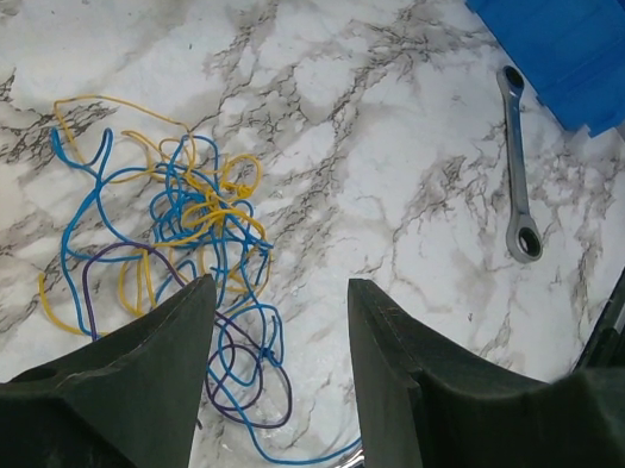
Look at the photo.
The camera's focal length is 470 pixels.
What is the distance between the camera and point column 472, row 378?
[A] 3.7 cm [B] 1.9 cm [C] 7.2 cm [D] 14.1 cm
[C] 7.2 cm
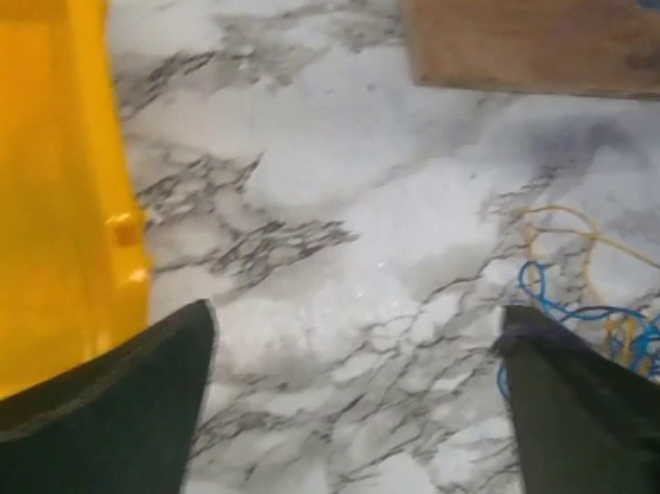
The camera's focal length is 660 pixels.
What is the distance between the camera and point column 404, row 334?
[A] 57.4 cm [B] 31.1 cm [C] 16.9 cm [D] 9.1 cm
[B] 31.1 cm
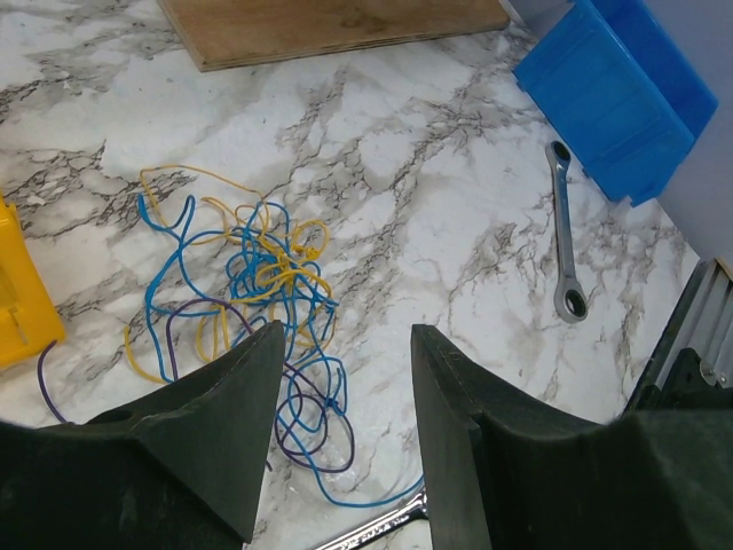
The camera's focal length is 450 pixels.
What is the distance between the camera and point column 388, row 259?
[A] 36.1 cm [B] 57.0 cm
[A] 36.1 cm
